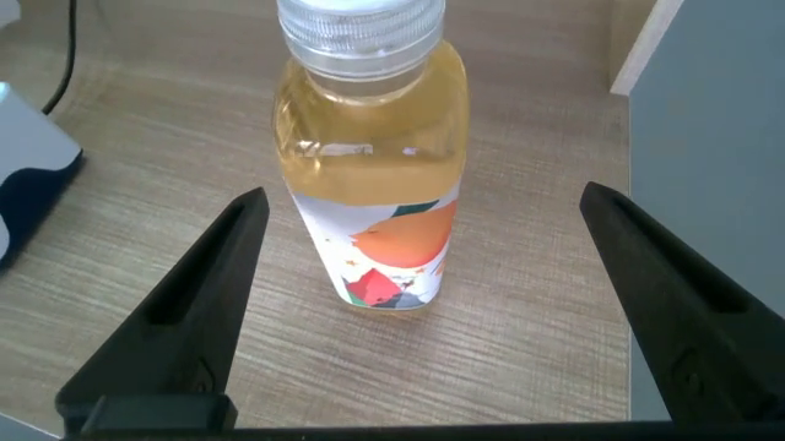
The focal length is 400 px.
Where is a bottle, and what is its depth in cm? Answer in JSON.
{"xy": [372, 109], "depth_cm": 10.7}
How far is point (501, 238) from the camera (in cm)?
25.4
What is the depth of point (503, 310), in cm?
22.8
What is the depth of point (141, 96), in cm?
34.6
